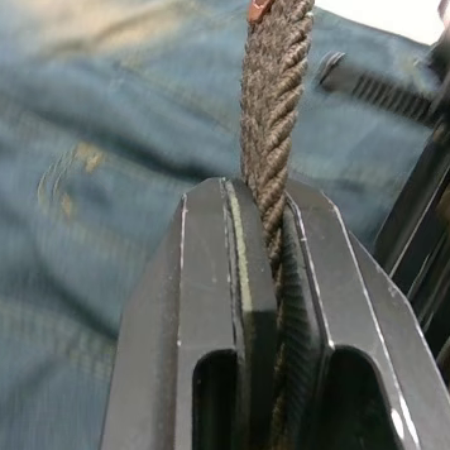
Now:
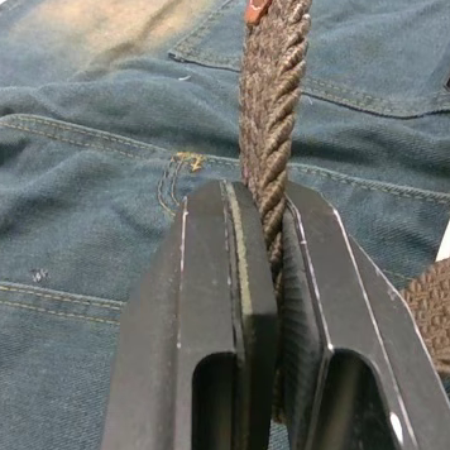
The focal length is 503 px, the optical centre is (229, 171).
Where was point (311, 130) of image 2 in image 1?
[216, 162]
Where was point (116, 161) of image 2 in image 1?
[16, 137]
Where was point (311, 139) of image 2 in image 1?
[212, 170]
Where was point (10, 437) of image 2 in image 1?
out of view
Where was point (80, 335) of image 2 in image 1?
out of view
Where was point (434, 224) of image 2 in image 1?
hidden
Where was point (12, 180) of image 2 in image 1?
out of view
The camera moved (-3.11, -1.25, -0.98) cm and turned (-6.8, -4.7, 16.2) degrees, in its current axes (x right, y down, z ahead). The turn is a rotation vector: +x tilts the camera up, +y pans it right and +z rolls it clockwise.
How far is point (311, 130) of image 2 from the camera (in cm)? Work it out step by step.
Match in image 1: (216, 162)
Lens distortion: small
Corrected for the turn = (216, 162) rotated by (6.8, 4.7, -16.2) degrees = (246, 101)
Disparity in x = 246 - 311 = -65 px
Pixels from centre = 246 - 229 = 17 px
Depth = (focal length * move right - pixels from centre * move ahead) / disparity = (503 * (-3.11) - 17 * (-0.98)) / (-65) = (-1564.33 - (-16.66)) / (-65) = -1547.67 / (-65) = 23.8 cm
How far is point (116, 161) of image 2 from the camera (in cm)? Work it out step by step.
Match in image 1: (16, 137)
Lens distortion: small
Corrected for the turn = (16, 137) rotated by (6.8, 4.7, -16.2) degrees = (52, 133)
Disparity in x = 52 - 116 = -64 px
Pixels from centre = 52 - 229 = -177 px
Depth = (focal length * move right - pixels from centre * move ahead) / disparity = (503 * (-3.11) - (-177) * (-0.98)) / (-64) = (-1564.33 - 173.46) / (-64) = -1737.79 / (-64) = 27.2 cm
